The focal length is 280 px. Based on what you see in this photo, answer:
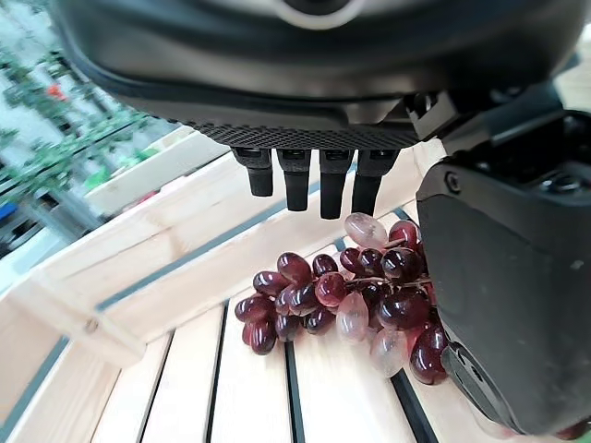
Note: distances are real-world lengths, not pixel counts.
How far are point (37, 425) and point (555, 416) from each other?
0.330 metres

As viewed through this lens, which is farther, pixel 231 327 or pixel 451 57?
pixel 231 327

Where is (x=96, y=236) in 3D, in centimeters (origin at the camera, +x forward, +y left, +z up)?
(27.1, 20.9, -0.6)

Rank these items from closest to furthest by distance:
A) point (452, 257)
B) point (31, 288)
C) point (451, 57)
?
point (451, 57) → point (452, 257) → point (31, 288)

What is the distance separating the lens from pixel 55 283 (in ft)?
0.897

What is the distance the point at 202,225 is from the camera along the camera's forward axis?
0.934 ft

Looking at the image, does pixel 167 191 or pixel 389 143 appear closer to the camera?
pixel 389 143

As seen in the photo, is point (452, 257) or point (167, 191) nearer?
point (452, 257)

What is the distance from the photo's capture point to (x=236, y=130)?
7.4 cm

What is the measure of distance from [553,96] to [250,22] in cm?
5.6

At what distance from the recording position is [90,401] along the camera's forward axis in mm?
257

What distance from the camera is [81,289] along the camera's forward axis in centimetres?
28.3

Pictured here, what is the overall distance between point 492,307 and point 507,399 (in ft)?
0.091

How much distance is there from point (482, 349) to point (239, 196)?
0.243 metres

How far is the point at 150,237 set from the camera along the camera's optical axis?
281 mm

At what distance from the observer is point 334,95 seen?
0.057m

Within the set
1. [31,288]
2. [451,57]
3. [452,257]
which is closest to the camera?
[451,57]

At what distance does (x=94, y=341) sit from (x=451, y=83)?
370mm

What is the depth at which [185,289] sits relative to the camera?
1.011 feet

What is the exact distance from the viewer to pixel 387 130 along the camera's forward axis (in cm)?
7.4

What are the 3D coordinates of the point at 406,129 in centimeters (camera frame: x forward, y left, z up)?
(7.4, -2.5, 2.6)

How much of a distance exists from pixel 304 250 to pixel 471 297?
9.50 inches

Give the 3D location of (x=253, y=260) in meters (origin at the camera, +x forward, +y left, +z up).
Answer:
(0.308, 0.065, -0.033)
